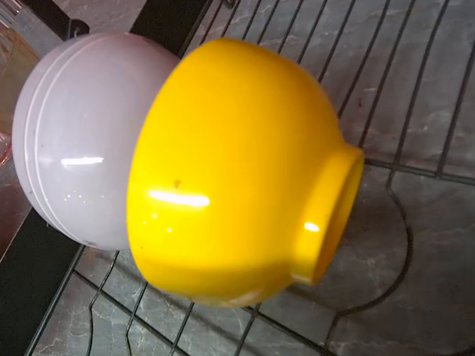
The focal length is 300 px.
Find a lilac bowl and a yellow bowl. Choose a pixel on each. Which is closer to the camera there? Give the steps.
Lilac bowl: at (74, 147), depth ~ 12.7 cm
Yellow bowl: at (231, 181), depth ~ 9.1 cm
Comparison: 9.1 < 12.7
Closer to the camera: yellow bowl
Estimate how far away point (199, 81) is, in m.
0.098
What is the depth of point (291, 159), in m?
0.094
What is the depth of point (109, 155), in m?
0.126
